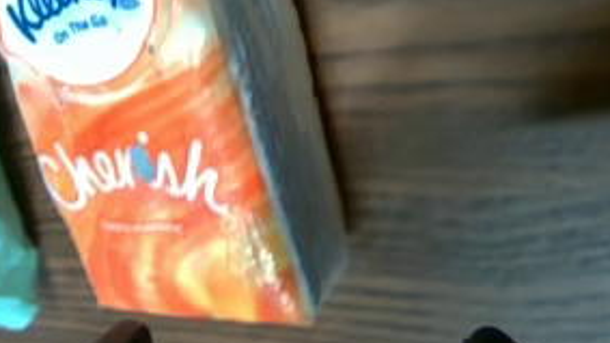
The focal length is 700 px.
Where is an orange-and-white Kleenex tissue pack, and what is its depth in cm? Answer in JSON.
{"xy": [136, 16], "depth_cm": 10.8}
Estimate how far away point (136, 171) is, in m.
0.121
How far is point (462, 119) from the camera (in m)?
0.124
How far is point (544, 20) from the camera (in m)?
0.112
